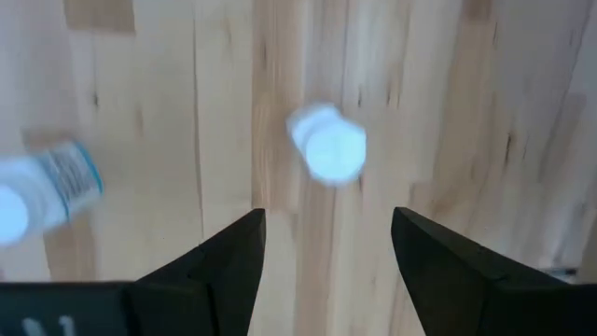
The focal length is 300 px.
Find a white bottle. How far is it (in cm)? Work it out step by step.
Position in the image: (50, 181)
Endpoints: (28, 155), (55, 225)
Apparent size = √((55 − 28)² + (225 − 155)²) = 75 px
Real size ≈ 4.7 cm
Distance = focal length × real size ÷ apparent size = 300 × 4.7 ÷ 75 = 18.8 cm
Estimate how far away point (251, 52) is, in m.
0.242
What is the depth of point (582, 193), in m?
0.335
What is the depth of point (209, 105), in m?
0.249
